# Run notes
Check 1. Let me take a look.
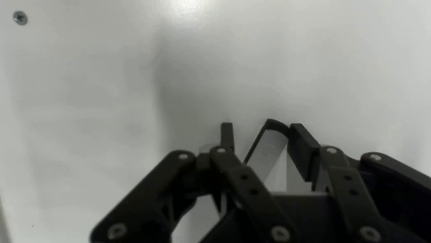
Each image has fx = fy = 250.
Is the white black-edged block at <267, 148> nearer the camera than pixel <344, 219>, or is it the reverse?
pixel <344, 219>
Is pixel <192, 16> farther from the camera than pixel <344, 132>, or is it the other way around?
pixel <344, 132>
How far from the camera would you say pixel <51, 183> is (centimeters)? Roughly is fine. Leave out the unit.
18
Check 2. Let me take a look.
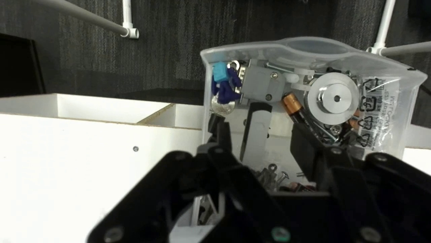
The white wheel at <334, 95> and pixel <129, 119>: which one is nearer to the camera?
white wheel at <334, 95>
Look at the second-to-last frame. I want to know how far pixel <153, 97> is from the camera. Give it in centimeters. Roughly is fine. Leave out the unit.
16
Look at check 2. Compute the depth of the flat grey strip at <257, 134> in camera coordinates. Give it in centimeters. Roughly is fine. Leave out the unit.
20
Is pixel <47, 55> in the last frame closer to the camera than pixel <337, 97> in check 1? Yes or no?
no
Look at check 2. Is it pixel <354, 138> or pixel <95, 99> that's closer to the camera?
pixel <354, 138>
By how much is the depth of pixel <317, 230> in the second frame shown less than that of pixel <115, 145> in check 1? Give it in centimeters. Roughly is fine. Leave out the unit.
9
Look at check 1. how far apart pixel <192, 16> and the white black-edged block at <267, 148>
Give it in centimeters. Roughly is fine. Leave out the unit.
9
